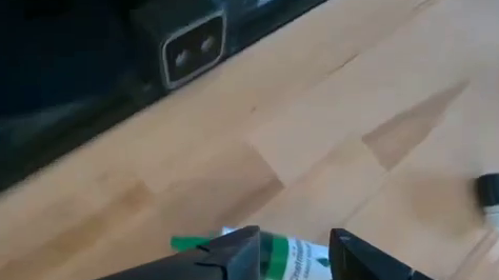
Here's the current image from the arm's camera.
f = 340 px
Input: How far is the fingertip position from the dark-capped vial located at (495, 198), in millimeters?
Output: From the fingertips, the distance to the dark-capped vial located at (495, 198) comes to 206 mm.
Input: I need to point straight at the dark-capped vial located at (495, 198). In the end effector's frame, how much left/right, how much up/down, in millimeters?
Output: Aligning the claw with the dark-capped vial located at (495, 198) in the tool frame takes 154 mm to the right and 41 mm down.
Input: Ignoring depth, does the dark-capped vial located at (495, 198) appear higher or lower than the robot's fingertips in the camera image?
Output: The dark-capped vial located at (495, 198) is higher in the camera image.
